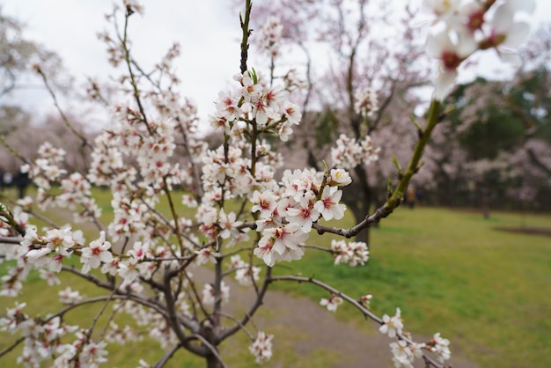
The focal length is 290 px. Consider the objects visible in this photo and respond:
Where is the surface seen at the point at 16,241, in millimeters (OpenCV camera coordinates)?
(-1106, 246, 1239)

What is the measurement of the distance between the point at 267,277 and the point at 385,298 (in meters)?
4.28

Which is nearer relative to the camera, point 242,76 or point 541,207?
point 242,76

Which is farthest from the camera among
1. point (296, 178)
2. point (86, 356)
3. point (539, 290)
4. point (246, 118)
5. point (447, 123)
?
point (447, 123)

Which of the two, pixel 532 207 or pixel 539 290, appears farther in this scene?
pixel 532 207

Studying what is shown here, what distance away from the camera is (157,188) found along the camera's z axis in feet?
6.62

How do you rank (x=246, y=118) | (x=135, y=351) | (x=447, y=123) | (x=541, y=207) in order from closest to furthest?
(x=246, y=118), (x=135, y=351), (x=447, y=123), (x=541, y=207)

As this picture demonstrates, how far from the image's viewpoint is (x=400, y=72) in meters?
8.03

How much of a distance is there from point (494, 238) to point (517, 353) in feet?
30.4

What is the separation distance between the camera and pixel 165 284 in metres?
1.77

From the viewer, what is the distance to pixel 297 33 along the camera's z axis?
314 inches

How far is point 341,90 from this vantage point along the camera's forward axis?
9531 mm

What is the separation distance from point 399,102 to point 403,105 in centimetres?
29

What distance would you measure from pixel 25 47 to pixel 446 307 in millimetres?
19870

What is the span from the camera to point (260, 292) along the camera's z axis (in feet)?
7.07

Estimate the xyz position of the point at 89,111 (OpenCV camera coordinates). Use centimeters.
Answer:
(-1711, -668, 2669)

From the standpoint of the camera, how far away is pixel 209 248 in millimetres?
1444

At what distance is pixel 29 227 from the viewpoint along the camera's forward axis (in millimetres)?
1139

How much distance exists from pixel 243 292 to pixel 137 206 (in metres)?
4.59

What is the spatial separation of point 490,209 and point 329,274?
81.7 feet

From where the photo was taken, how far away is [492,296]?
231 inches

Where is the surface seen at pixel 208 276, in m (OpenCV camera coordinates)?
(-1.57, 2.17, 6.77)

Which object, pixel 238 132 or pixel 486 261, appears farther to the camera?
pixel 486 261
